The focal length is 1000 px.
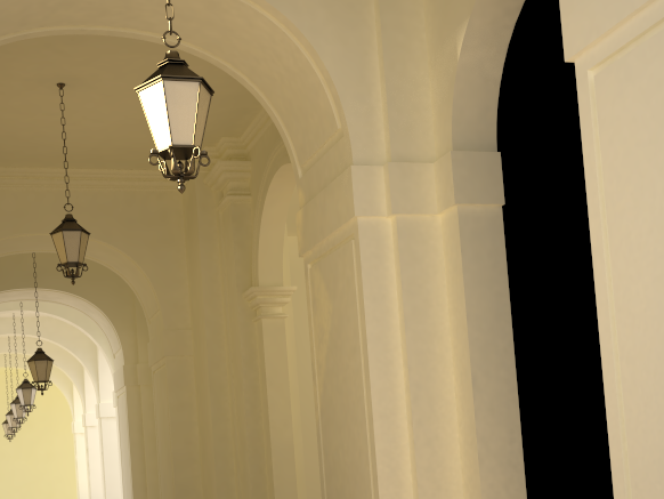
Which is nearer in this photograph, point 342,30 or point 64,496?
point 342,30

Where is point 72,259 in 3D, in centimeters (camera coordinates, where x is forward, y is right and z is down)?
(1232, -320, 12)

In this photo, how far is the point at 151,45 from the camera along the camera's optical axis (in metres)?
12.1

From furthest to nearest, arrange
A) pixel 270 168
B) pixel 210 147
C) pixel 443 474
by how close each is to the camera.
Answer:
pixel 210 147 > pixel 270 168 > pixel 443 474

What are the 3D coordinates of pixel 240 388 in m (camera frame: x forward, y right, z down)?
(14.84, -1.37, 2.07)

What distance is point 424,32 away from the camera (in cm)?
889

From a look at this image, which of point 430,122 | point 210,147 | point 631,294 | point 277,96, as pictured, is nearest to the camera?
point 631,294

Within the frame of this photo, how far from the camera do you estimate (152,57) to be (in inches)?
489

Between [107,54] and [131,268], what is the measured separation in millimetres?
5297

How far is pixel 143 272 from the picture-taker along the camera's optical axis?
1643 centimetres

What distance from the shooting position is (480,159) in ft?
27.5

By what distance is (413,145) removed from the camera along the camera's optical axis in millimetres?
8614

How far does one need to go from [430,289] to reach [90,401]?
25988 mm

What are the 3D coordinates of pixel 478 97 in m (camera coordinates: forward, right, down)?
(8.48, 1.17, -1.19)

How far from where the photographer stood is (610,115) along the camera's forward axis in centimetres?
526

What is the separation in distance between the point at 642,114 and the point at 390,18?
4107mm

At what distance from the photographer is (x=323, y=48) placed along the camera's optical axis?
28.4 ft

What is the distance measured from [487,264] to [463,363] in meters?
0.83

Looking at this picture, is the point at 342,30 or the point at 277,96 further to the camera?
the point at 277,96

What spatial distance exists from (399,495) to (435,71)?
3.51m

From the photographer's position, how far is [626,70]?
5.16 meters

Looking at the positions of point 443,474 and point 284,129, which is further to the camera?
point 284,129

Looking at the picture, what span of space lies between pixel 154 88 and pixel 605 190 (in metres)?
2.74
